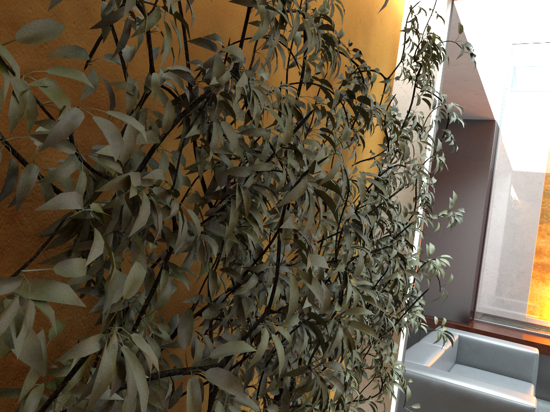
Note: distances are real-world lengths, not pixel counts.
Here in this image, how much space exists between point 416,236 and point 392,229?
2.00ft

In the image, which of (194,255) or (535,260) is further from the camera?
(535,260)

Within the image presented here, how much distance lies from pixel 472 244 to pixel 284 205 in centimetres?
527

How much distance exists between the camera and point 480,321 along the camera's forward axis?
5910 mm

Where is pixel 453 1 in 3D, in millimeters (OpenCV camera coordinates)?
(1075, -1230, 2899)

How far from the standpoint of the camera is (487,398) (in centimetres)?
294

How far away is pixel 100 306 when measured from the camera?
0.92 meters

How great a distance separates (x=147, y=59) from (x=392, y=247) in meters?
0.92

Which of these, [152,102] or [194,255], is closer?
[194,255]

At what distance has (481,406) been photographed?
9.65ft

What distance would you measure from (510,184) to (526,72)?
139 centimetres

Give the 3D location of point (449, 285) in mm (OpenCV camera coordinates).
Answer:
(2057, 936, 5671)

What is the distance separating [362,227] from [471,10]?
2.99m

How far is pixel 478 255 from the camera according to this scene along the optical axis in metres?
5.55

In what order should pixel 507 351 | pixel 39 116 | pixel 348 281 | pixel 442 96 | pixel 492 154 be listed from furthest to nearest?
pixel 492 154 > pixel 507 351 > pixel 442 96 > pixel 348 281 > pixel 39 116

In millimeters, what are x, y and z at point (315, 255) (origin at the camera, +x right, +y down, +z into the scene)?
(74, 92, 891)

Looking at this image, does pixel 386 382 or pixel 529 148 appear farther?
pixel 529 148

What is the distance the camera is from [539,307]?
5.63 meters

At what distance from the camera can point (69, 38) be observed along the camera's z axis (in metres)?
0.99

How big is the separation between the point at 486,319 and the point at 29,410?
241 inches

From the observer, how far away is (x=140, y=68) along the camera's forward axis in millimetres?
1167

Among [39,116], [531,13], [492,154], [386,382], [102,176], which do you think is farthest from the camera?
[492,154]

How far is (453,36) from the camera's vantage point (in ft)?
11.3
